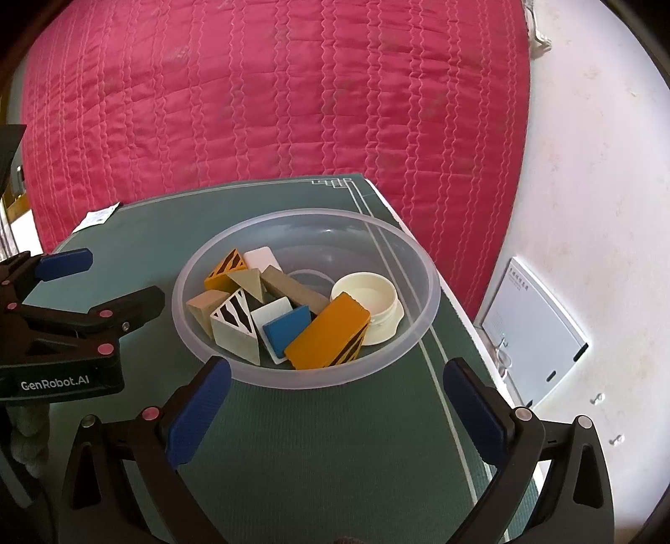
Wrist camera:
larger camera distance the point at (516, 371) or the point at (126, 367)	point at (516, 371)
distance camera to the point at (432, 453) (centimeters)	12.3
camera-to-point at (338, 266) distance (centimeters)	26.7
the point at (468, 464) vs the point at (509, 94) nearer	point at (468, 464)
